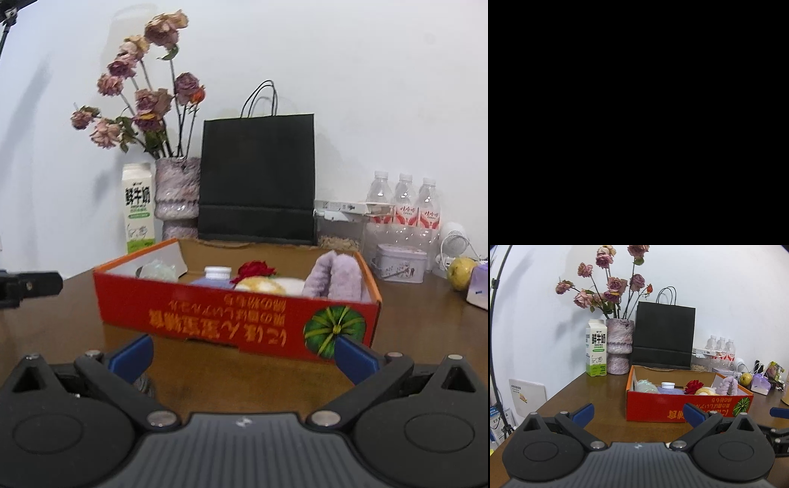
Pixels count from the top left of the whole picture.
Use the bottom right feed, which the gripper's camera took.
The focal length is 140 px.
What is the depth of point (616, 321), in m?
0.54
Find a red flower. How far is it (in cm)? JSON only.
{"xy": [694, 385], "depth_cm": 36.2}
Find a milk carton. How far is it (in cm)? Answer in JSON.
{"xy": [596, 349], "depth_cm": 53.9}
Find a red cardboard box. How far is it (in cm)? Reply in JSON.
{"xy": [655, 407], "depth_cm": 27.0}
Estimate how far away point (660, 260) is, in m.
0.58
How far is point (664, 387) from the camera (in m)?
0.41
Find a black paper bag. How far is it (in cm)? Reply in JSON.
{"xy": [663, 338], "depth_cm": 57.5}
